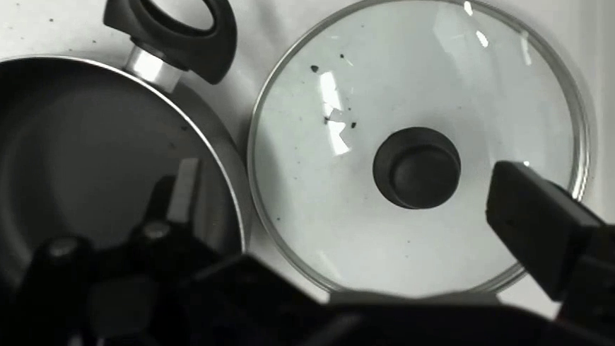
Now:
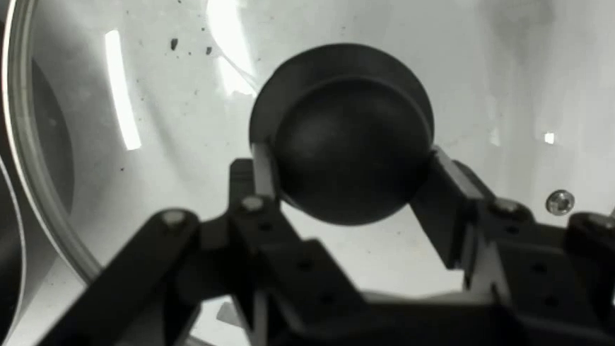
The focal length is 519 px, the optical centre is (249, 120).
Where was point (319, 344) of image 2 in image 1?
on the gripper
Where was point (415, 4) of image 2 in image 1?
[519, 87]
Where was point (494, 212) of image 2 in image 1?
on the gripper
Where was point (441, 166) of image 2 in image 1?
on the gripper
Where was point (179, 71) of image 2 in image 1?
[330, 138]
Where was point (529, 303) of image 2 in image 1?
on the gripper
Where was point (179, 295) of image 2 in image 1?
on the gripper
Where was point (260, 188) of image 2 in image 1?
on the gripper
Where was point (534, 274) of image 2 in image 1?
on the gripper
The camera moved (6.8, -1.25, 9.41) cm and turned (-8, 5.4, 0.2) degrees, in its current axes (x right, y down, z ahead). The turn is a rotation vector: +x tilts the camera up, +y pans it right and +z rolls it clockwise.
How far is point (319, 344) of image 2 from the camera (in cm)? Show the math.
Same point in image 1: it moves with the camera, so can't triangulate
Depth by eye ≈ 7.9 cm
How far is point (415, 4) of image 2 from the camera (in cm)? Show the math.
Same point in image 1: (519, 87)
Lens distortion: small
Without the rotation = (519, 87) rotated by (8, -5.4, -0.2) degrees = (464, 15)
Disparity in x = 464 - 415 = 49 px
Pixels from centre = 464 - 249 = 215 px
Depth = (focal length × move right - pixels from centre × move ahead) / disparity = (519 × 6.8 - 215 × 9.41) / 49 = (3529.2 - 2023.15) / 49 = 1506.05 / 49 = 30.7 cm
